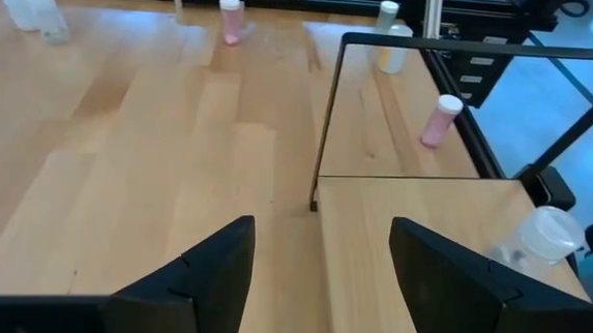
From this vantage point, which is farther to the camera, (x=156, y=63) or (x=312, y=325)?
(x=156, y=63)

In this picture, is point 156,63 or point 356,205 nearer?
point 356,205

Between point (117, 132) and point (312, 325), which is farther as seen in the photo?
point (117, 132)

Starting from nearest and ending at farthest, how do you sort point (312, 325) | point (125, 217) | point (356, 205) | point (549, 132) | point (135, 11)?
point (312, 325), point (356, 205), point (125, 217), point (135, 11), point (549, 132)

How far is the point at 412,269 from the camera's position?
0.301ft

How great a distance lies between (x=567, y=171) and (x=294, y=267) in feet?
5.755

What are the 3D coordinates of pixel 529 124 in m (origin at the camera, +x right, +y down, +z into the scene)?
(1.193, -0.214, 1.716)

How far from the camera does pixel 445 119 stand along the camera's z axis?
1.229 ft

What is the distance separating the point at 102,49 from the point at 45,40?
84 millimetres

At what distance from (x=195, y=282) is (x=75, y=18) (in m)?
0.622

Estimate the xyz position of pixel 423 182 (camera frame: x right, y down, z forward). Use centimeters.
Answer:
(11.7, 1.5, 30.8)

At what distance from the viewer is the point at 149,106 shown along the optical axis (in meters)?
0.409

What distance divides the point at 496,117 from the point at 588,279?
130.8 cm

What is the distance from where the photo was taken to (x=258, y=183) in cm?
34.7

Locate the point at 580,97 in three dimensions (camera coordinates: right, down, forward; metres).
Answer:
(1.633, -0.395, 1.933)

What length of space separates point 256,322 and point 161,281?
0.219 m

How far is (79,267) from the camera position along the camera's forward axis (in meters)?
0.273

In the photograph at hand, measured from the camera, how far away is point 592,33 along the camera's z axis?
7.973 feet

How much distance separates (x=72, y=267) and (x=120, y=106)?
20.7 centimetres

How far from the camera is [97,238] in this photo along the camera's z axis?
0.291m

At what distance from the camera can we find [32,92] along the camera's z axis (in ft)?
1.330

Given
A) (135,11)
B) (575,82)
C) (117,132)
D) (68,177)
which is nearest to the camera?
(68,177)

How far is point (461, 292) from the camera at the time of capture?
6.9 cm
